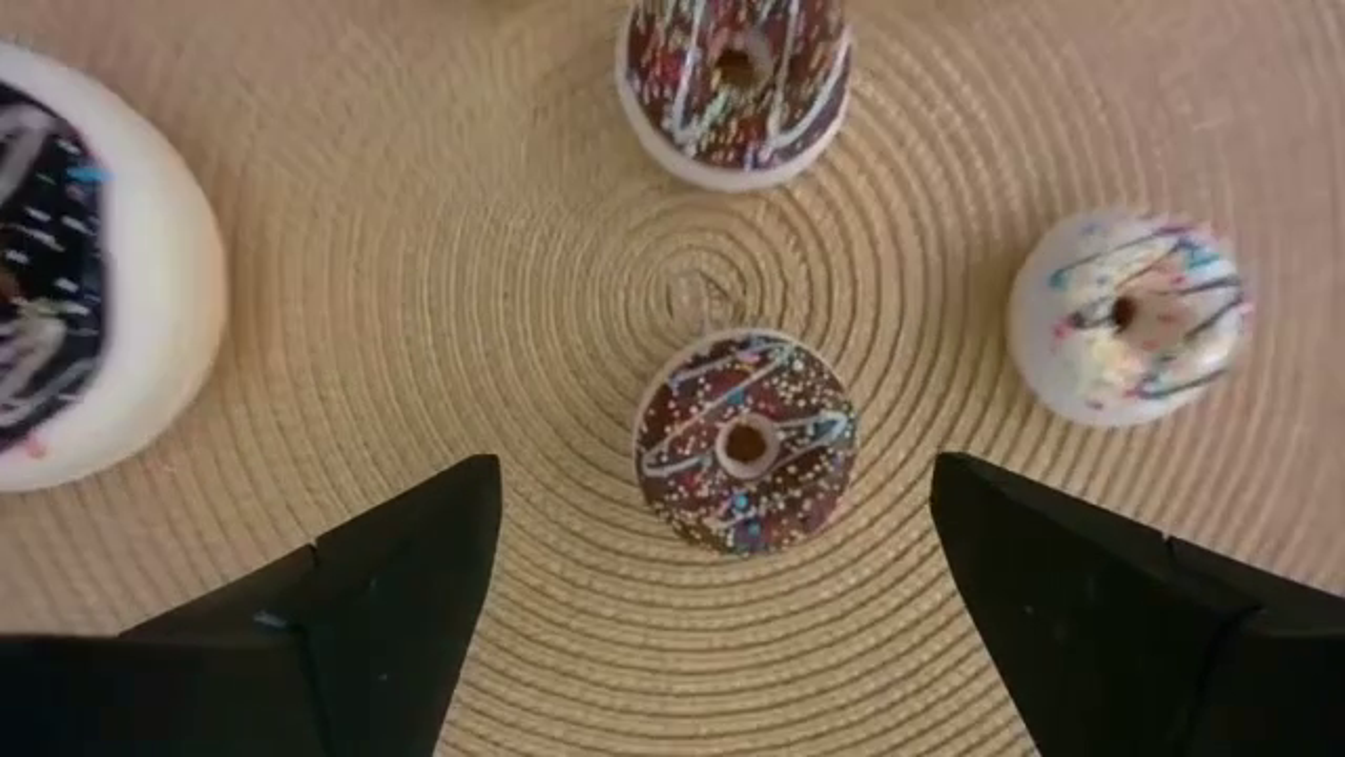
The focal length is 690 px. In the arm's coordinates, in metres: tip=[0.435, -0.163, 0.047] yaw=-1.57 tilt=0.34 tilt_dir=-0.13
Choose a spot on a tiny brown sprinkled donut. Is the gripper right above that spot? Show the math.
Tiny brown sprinkled donut: at (745, 438)
Going straight down, the gripper lands at: (714, 464)
Gap right in the image ≈ 0.007 m
Gap up in the image ≈ 0.005 m
Image right, in the arm's axes = (cos(yaw), sin(yaw)) = (cos(-1.57), sin(-1.57)) = (0.001, -1.000)
Image up, in the arm's axes = (-sin(yaw), cos(yaw)) = (1.000, 0.001)
Move = gap right * image right + gap up * image up = 0.007 * (0.001, -1.000) + 0.005 * (1.000, 0.001) = (0.005, -0.007) m
Target = tip + move = (0.435, -0.163) + (0.005, -0.007) = (0.440, -0.170) m
Length of the move = sqrt(0.005^2 + (-0.007)^2) = 0.009 m
Lined up (within 0.02 m)? 0.009 < 0.02, so yes
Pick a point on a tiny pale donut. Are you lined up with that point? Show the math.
Tiny pale donut: at (1123, 312)
Going straight down, the gripper lands at: (714, 464)
Gap right in the image ≈ 0.092 m
Gap up in the image ≈ 0.033 m
Image right, in the arm's axes = (cos(yaw), sin(yaw)) = (cos(-1.57), sin(-1.57)) = (0.001, -1.000)
Image up, in the arm's axes = (-sin(yaw), cos(yaw)) = (1.000, 0.001)
Move = gap right * image right + gap up * image up = 0.092 * (0.001, -1.000) + 0.033 * (1.000, 0.001) = (0.033, -0.092) m
Target = tip + move = (0.435, -0.163) + (0.033, -0.092) = (0.468, -0.255) m
Length of the move = sqrt(0.033^2 + (-0.092)^2) = 0.098 m
Lined up (within 0.02 m)? 0.098 >= 0.02, so no
